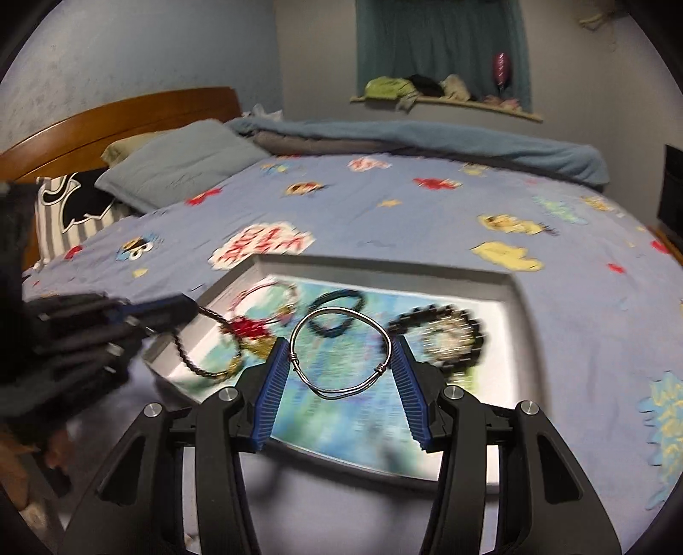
the spot at pixel 323,413 depth from viewpoint: 16.6 centimeters
Distance (the spot at pixel 361,58, the spot at pixel 536,124): 154.7 centimeters
depth to the spot at pixel 135,232: 50.7 centimeters
straight-line distance the spot at pixel 398,305 to the spot at pixel 234,412: 20.3 centimeters
the spot at pixel 398,305 depth (from camera): 25.1 centimeters
farther of the spot at pixel 536,124 and the spot at pixel 421,129: the spot at pixel 536,124
